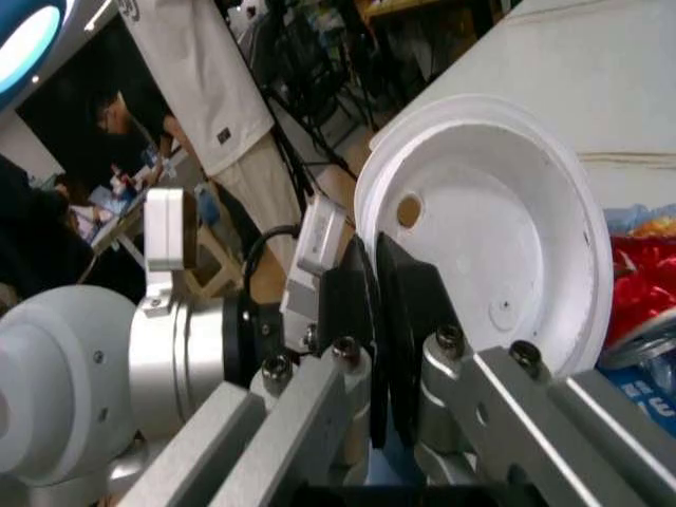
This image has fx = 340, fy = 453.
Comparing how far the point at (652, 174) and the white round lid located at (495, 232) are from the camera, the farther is the point at (652, 174).
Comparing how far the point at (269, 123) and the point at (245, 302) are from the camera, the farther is the point at (269, 123).
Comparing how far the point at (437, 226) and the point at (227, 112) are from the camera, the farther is the point at (227, 112).
